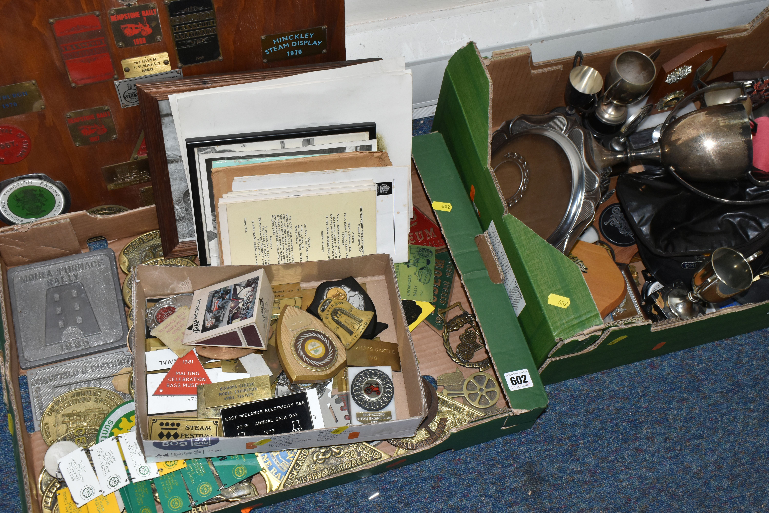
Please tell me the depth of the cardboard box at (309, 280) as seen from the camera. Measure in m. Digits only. 0.949
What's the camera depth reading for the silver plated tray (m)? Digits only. 0.924
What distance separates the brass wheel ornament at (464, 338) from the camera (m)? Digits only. 0.967
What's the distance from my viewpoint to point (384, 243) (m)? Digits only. 0.935
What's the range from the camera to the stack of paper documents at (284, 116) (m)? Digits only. 0.882
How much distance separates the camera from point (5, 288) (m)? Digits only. 0.928
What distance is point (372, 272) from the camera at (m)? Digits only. 0.964
